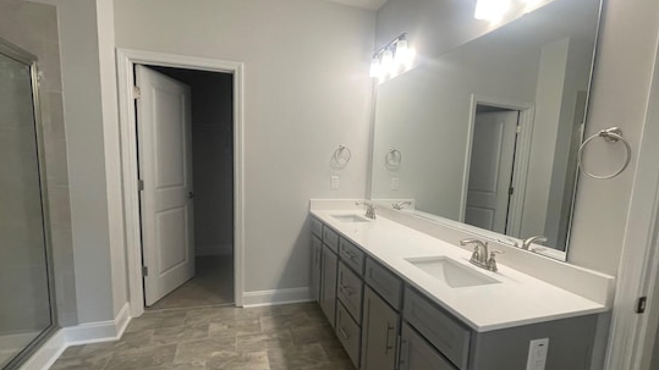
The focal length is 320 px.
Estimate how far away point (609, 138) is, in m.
1.111
